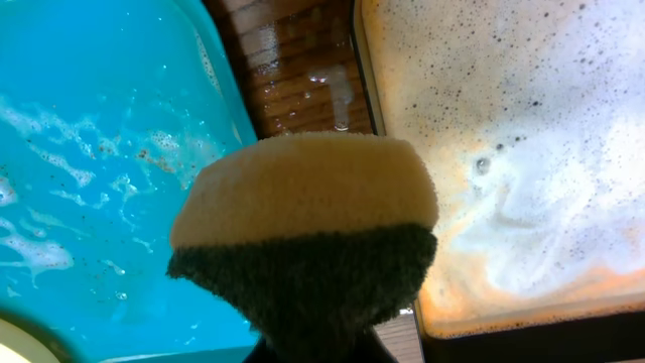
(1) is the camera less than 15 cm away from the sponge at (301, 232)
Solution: yes
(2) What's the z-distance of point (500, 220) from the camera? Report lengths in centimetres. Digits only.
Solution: 18.8
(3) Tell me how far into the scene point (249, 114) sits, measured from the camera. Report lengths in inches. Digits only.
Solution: 6.5
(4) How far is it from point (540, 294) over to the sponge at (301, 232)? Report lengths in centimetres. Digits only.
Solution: 23.0
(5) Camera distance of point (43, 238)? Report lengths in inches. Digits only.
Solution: 8.4
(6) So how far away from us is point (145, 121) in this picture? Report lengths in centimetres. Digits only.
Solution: 16.7
